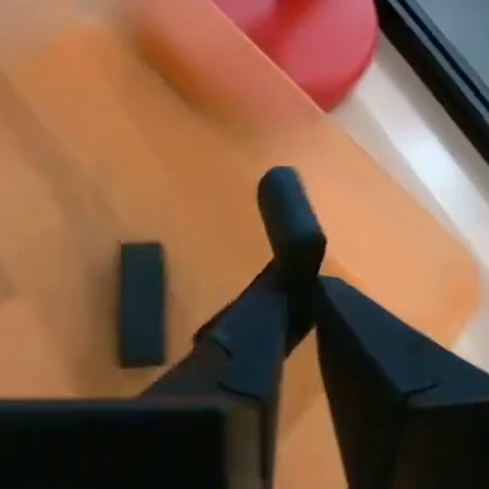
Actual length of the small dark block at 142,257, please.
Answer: ~53 millimetres
